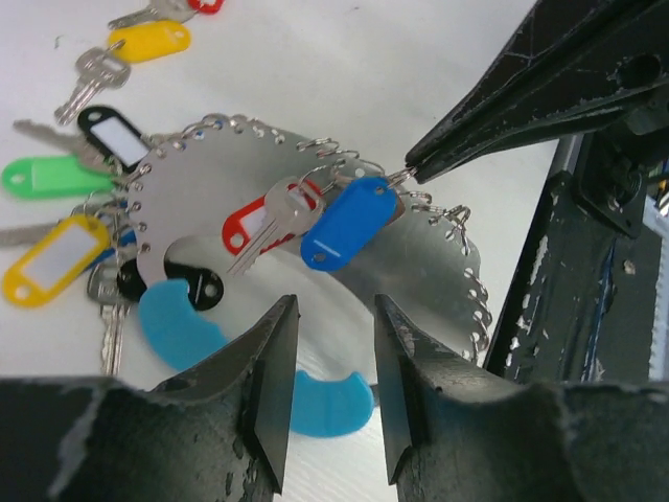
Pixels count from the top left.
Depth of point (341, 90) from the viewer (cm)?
I'd say 28.5 centimeters.
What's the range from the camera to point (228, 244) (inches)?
7.0 inches.
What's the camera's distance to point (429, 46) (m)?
That's 0.339 meters.
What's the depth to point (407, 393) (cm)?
Maybe 7.7 centimeters.
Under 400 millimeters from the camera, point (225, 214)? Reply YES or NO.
YES
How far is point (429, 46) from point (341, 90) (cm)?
Roughly 10.8 centimeters in a straight line.
